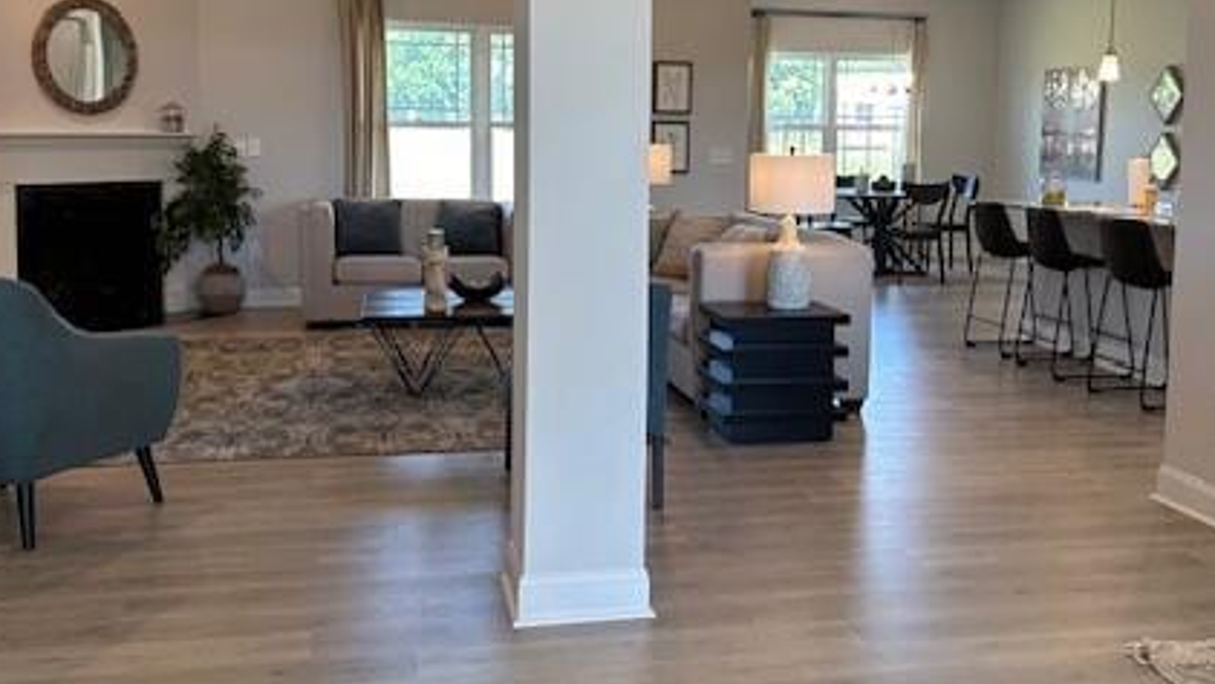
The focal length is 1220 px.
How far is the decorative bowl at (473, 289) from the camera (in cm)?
575.8
